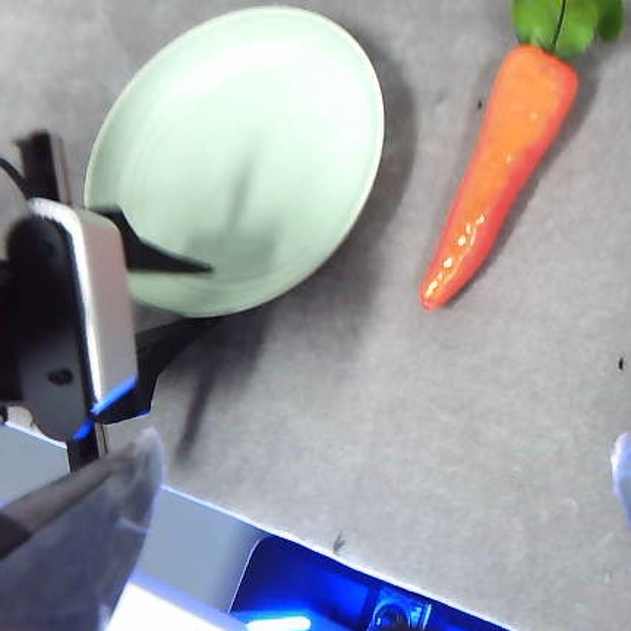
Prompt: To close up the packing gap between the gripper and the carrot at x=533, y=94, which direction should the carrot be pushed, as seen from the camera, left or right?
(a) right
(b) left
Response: (b) left

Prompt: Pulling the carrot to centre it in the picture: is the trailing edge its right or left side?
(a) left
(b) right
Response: (b) right

